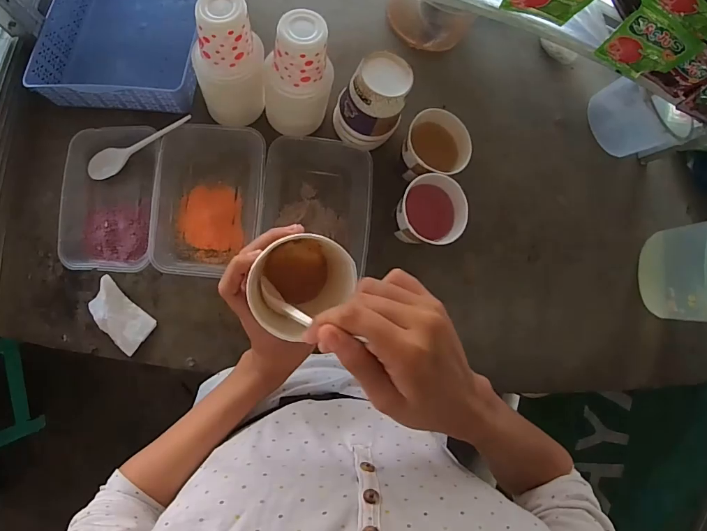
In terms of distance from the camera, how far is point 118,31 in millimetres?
455

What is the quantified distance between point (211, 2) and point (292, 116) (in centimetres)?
17.7

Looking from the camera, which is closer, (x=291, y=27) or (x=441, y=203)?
(x=291, y=27)

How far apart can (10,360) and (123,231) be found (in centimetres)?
96.8

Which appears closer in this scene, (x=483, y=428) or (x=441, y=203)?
(x=483, y=428)

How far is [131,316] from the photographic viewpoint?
0.445 meters

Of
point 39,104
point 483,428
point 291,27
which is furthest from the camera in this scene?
point 39,104

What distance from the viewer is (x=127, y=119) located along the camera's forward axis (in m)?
0.474

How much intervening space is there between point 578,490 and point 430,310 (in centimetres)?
23.0

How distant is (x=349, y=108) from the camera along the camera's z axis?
44.9 centimetres

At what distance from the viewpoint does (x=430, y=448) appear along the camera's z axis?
11.77 inches

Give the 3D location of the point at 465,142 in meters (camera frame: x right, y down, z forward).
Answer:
(0.129, -0.135, 0.456)

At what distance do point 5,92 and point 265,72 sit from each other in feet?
1.073

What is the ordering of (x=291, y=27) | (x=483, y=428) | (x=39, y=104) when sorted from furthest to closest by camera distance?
(x=39, y=104), (x=291, y=27), (x=483, y=428)

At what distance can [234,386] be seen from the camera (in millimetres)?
354

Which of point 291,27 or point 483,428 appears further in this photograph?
point 291,27

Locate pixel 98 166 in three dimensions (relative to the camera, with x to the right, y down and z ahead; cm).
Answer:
(-30.1, -12.3, 44.2)

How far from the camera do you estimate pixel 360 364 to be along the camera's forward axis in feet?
0.746

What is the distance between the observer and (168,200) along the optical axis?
468mm

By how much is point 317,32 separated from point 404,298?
0.792 ft

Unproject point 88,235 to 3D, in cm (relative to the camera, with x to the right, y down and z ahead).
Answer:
(-31.3, -3.7, 44.2)

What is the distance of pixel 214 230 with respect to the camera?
476 millimetres

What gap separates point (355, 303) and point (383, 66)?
0.883 feet
